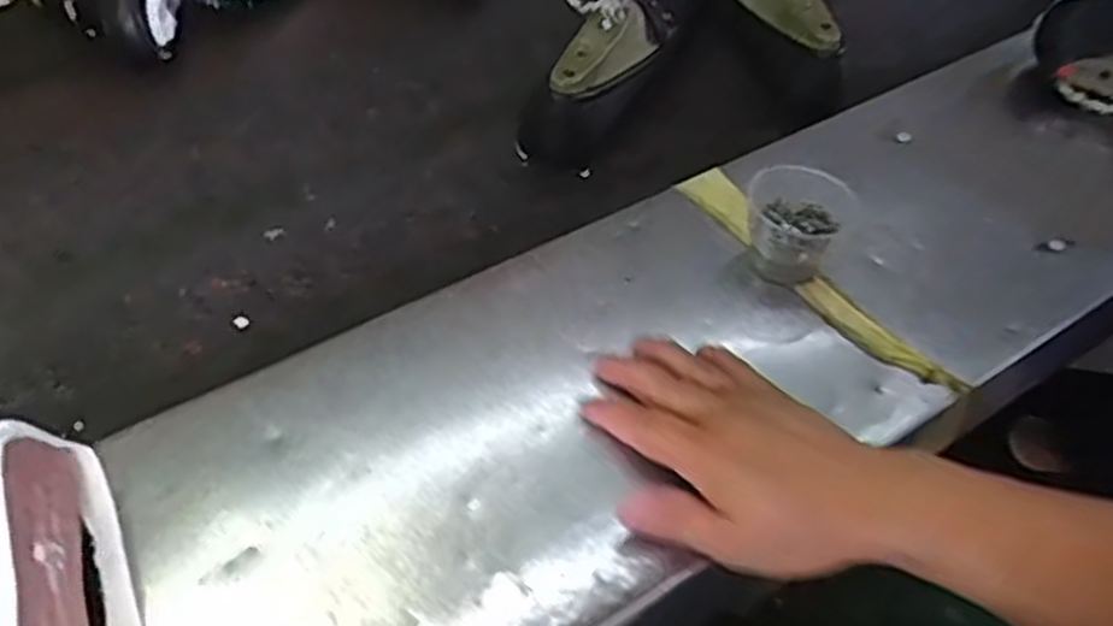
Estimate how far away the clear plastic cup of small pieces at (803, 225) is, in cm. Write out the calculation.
Endpoints: (794, 164), (794, 285)
Actual size ≈ 7.3 cm
Size in the image = 285 - 164 = 121 px
Focal length ≈ 920 px
Distance from the camera = focal length × actual size / size in the image = 920 × 7.3 / 121 = 55.5 cm
